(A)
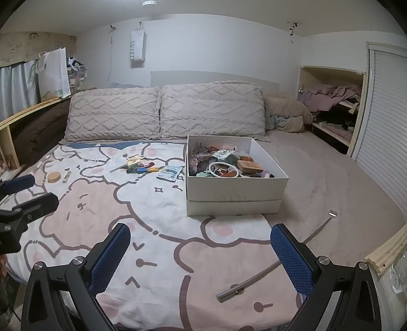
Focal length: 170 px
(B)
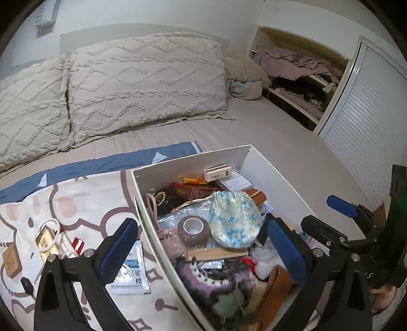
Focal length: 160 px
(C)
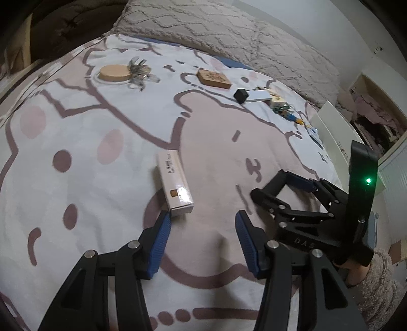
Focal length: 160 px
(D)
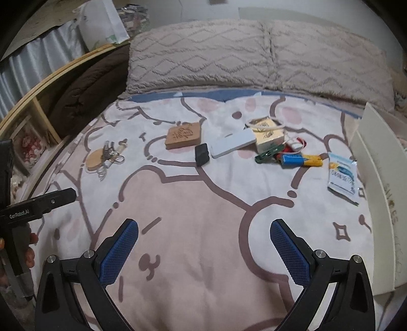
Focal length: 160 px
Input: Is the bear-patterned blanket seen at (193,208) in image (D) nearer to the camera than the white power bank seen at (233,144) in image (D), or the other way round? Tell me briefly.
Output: It looks like the bear-patterned blanket is nearer.
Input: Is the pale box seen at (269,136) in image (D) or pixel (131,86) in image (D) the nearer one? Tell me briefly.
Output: That's the pale box seen at (269,136) in image (D).
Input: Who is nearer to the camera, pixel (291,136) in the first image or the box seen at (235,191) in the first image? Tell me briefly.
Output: The box seen at (235,191) in the first image sits closer.
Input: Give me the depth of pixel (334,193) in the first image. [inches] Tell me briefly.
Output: The depth is 20.0 inches.
